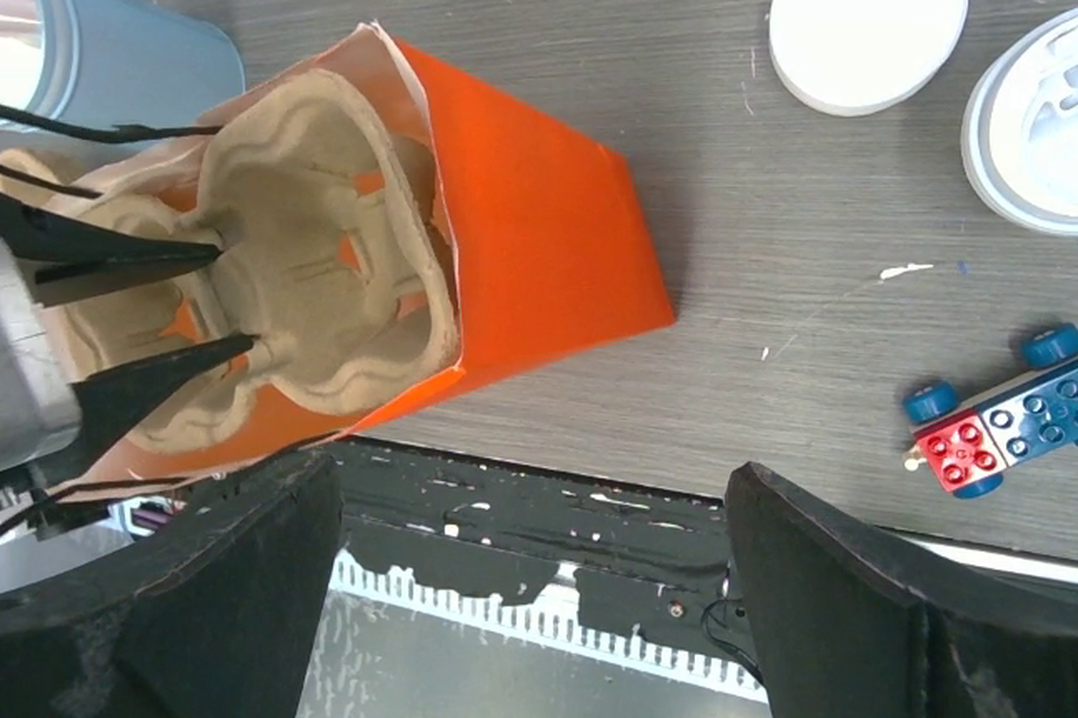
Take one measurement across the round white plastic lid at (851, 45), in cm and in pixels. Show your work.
Physical size ≈ 8.8 cm
Endpoints: (770, 45), (953, 45)
Apparent size = 953 - 770 = 183 px
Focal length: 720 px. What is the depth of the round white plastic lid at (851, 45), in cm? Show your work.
Distance from the camera = focal length · physical size / apparent size = 720 · 8.8 / 183 = 34.6 cm
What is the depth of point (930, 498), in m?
0.419
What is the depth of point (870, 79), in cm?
37.2
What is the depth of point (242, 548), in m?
0.100
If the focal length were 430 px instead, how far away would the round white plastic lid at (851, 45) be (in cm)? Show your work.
Distance from the camera = focal length · physical size / apparent size = 430 · 8.8 / 183 = 20.7 cm
